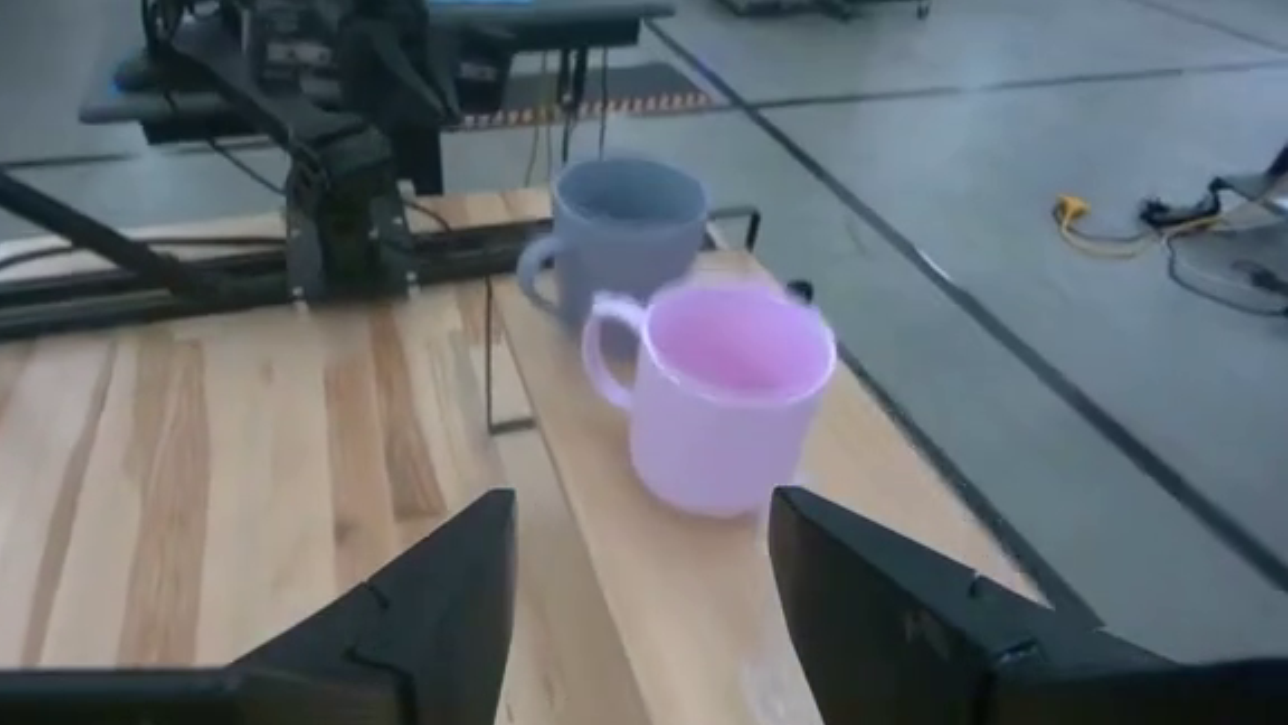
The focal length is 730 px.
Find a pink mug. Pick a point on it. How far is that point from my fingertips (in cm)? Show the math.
Where the fingertips would meet: at (645, 511), depth ≈ 10.9 cm
Pink mug: at (734, 343), depth ≈ 35.7 cm
Ahead = object depth - fingertip depth = 35.7 - 10.9 = 24.8 cm
Right of the fingertips ≈ 6.8 cm
Down from the fingertips ≈ -4.0 cm
Total distance = √(ahead² + right² + down²) = √(24.8² + 6.8² + (-4.0)²) = 26.0 cm
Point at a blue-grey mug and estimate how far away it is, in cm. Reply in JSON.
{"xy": [620, 247], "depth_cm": 38.0}
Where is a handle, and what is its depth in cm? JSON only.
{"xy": [613, 307], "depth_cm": 35.3}
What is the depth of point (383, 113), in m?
0.485
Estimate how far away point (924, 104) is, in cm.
344.1
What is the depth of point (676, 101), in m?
3.392
